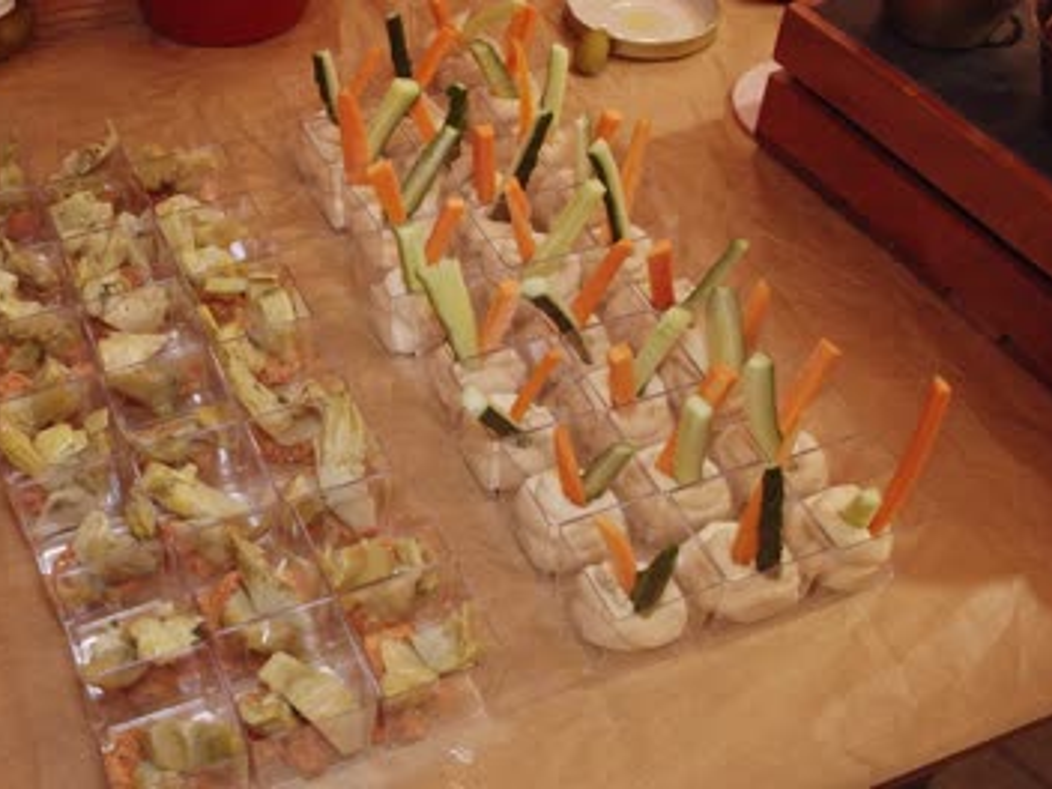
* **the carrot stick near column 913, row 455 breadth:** 0.4 in.
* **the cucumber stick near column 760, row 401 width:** 0.5 in.
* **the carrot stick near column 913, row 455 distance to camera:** 29.7 in.
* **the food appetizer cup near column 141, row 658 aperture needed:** 1.8 in.
